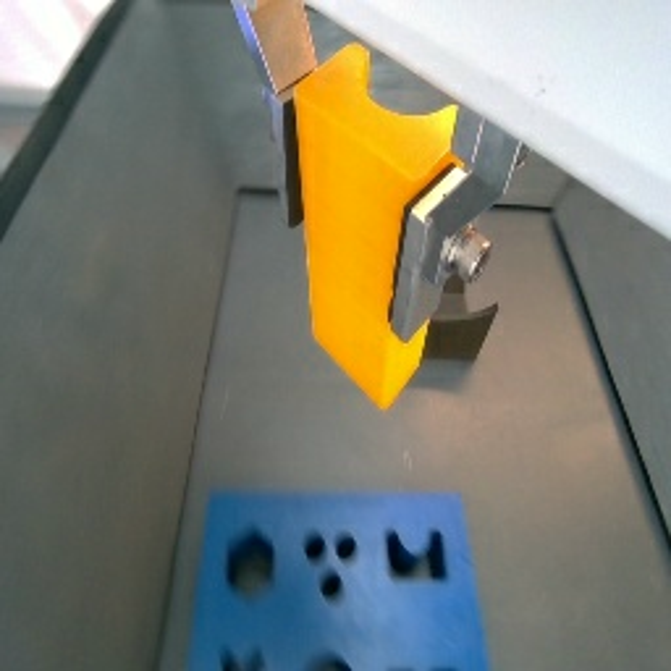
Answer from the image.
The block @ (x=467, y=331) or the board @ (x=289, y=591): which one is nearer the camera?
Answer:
board
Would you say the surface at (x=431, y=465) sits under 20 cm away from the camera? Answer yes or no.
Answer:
No
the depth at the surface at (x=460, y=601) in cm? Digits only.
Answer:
33.4
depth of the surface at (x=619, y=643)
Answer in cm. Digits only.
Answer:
37.1
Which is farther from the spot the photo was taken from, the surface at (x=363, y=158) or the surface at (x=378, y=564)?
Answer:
surface at (x=378, y=564)
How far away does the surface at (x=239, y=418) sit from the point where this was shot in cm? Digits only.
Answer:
45.7
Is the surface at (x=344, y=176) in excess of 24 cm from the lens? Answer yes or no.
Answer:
No
